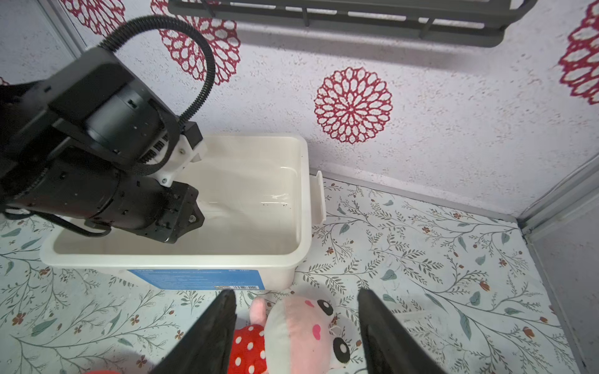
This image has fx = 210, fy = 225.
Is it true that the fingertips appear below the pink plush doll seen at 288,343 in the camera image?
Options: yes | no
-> no
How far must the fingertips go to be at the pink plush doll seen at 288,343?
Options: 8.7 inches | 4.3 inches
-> 8.7 inches
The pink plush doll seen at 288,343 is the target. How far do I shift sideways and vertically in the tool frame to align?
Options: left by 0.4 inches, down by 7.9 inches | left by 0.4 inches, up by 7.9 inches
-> left by 0.4 inches, down by 7.9 inches
